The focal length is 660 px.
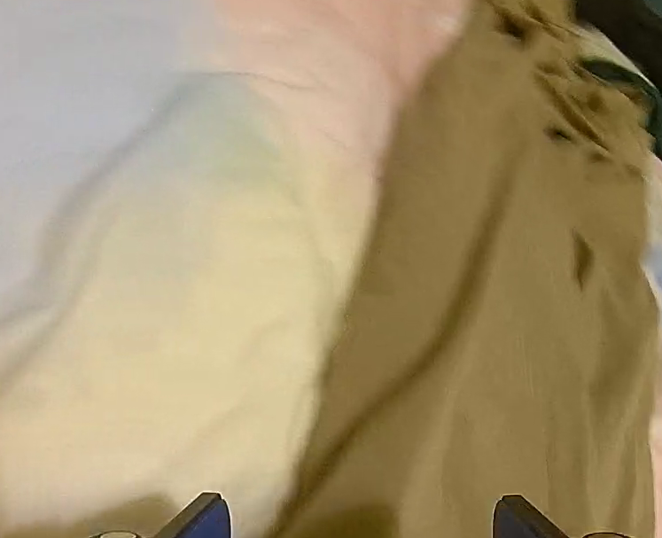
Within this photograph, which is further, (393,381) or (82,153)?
(393,381)

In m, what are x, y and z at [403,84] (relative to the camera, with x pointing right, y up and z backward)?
(0.046, 0.120, -0.414)

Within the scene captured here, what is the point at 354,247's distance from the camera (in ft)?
0.987

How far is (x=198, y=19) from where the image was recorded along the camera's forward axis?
0.303 m

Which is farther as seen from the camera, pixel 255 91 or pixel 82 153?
pixel 255 91

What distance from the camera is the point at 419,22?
1.561 ft

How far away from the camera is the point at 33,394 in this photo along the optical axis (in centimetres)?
17.5

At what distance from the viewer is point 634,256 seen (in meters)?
0.505

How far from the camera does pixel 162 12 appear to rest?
287 millimetres

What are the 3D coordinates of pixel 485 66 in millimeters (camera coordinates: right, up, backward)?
(107, 145, -445)

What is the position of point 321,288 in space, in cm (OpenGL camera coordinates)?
(-0.4, -0.8, -27.2)

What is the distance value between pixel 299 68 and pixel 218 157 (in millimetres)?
100

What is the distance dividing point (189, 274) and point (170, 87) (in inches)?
3.55

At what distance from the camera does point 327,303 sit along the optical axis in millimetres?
271

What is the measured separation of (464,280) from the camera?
12.55 inches

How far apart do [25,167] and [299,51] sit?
0.187m

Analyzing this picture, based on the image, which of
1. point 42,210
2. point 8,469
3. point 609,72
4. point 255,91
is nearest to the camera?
point 8,469

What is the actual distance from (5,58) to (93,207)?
2.79 inches

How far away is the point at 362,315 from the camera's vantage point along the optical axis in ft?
0.909

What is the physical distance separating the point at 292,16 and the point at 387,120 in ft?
0.273

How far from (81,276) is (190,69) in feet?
0.401

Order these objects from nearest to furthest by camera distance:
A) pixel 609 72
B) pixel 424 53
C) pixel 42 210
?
1. pixel 42 210
2. pixel 424 53
3. pixel 609 72

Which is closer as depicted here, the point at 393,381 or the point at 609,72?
the point at 393,381
